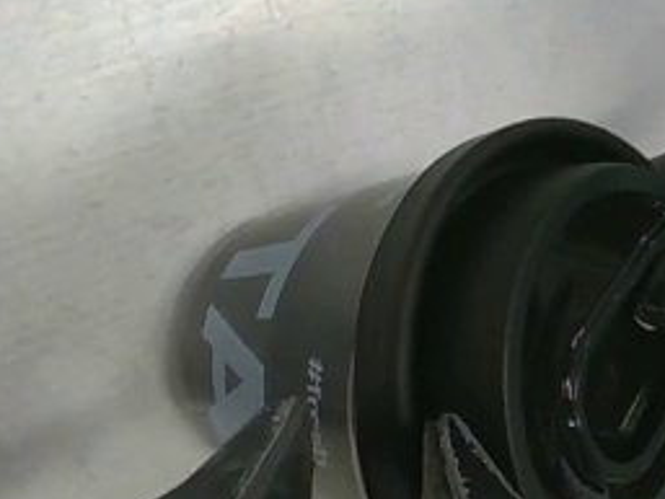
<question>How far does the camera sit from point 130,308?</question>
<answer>About 231 mm.</answer>
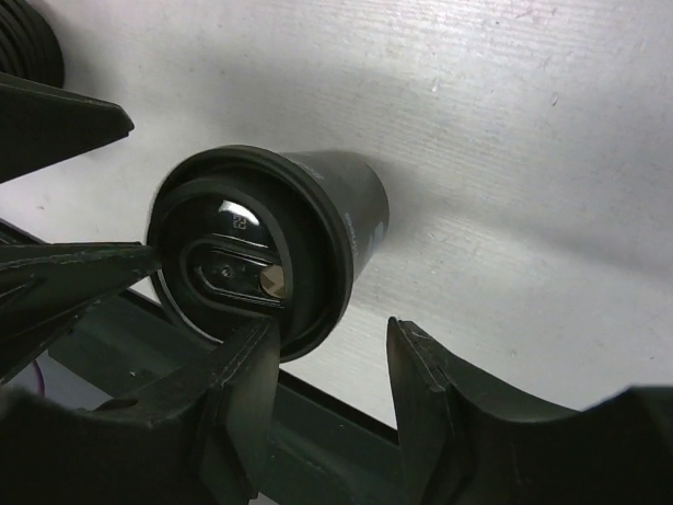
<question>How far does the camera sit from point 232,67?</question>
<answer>About 255 mm.</answer>
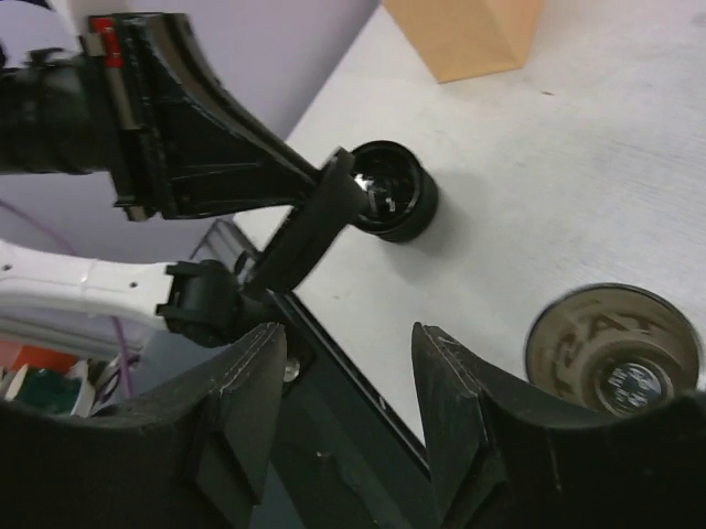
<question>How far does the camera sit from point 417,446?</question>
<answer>About 384 mm.</answer>
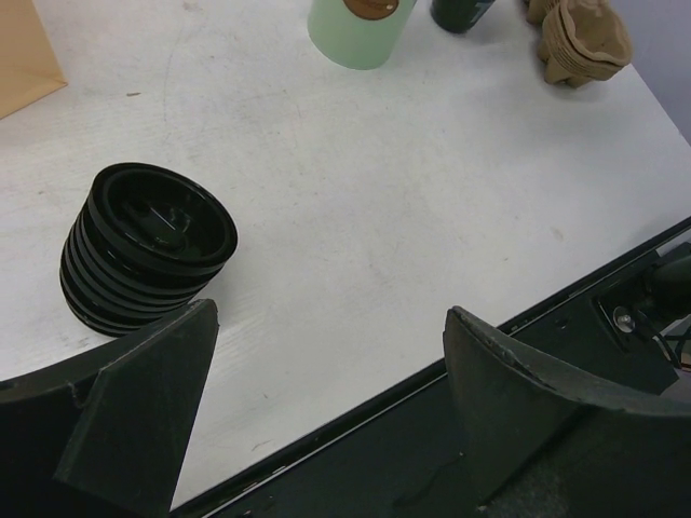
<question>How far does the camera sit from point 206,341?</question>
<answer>About 141 mm.</answer>
